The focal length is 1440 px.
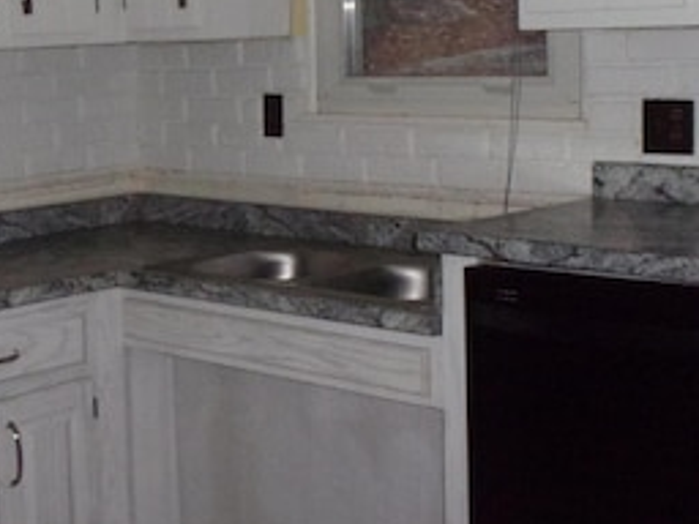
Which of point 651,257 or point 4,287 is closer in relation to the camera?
point 651,257

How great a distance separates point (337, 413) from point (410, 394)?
29 centimetres

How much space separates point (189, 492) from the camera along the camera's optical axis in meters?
3.46

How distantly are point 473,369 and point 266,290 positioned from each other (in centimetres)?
53

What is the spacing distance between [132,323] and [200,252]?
35cm

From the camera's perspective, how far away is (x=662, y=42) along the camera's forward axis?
121 inches

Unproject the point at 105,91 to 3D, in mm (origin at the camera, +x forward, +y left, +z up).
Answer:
(4075, 701, 490)

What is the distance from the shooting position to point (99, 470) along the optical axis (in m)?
3.34

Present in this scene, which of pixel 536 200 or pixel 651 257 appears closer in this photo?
pixel 651 257

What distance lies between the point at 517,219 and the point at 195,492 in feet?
3.57

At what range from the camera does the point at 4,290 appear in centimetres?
309

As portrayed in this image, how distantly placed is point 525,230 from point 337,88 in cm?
114

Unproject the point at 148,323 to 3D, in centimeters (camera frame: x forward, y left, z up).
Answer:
(331, 46, -14)

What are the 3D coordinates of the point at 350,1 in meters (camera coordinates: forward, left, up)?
(3.74, 0.00, 0.68)

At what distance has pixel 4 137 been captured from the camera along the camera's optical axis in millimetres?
3815

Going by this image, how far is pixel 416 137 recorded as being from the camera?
3525mm

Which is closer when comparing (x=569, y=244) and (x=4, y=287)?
(x=569, y=244)

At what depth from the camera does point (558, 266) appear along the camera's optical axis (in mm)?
2598

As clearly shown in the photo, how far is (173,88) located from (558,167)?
1.26 metres

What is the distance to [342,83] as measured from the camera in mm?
3745

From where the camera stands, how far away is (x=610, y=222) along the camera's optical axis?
2.86 metres
